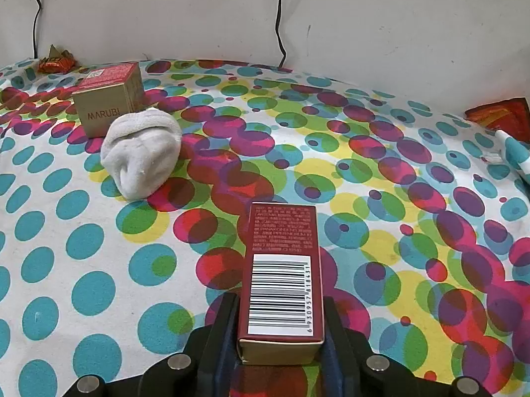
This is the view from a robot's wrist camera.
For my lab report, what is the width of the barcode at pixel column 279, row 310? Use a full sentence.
The breadth of the barcode at pixel column 279, row 310 is about 2.1 cm.

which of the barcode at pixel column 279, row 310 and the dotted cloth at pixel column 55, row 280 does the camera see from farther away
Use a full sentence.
Given the barcode at pixel column 279, row 310 and the dotted cloth at pixel column 55, row 280, the farther one from the lens is the dotted cloth.

